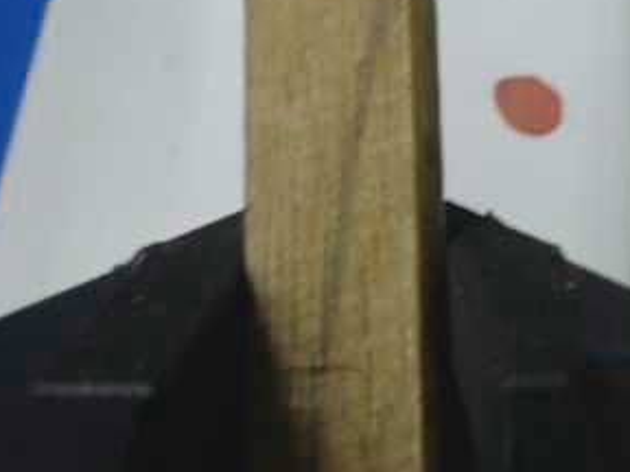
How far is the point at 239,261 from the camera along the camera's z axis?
0.383 feet

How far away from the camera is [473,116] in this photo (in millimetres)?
312

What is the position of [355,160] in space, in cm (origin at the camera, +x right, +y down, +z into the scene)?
(0.3, -0.6, 11.9)

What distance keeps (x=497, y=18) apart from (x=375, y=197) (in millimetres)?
213

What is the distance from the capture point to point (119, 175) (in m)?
0.312

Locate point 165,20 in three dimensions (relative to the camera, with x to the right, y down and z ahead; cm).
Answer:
(-3.5, -5.0, 32.7)

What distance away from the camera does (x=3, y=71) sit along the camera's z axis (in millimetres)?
316

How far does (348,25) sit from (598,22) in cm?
21.8

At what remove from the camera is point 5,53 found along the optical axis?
318mm

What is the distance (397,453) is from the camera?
0.115 m

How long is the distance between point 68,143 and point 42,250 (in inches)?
1.00

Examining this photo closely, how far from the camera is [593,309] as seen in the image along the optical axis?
0.318ft

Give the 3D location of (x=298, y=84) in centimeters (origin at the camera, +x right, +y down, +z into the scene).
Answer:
(-0.1, -1.3, 12.2)

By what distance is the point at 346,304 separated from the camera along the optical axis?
0.387 feet

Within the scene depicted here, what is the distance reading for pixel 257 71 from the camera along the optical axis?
123mm

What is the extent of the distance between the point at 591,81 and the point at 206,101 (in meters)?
0.088
